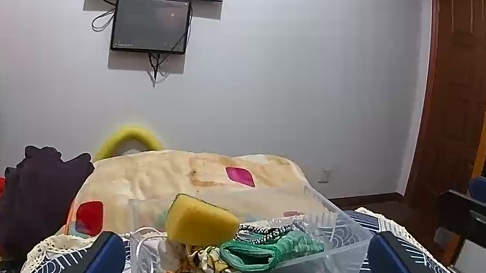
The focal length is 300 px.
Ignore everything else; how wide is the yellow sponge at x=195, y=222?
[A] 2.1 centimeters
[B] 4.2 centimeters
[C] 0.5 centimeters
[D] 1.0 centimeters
[B]

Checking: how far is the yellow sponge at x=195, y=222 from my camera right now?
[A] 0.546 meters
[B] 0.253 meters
[B]

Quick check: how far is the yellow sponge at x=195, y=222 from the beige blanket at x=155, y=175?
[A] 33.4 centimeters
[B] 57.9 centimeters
[B]

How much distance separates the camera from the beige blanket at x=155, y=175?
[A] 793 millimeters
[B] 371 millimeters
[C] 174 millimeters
[A]

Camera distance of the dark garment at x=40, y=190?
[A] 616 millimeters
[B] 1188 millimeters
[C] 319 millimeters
[A]

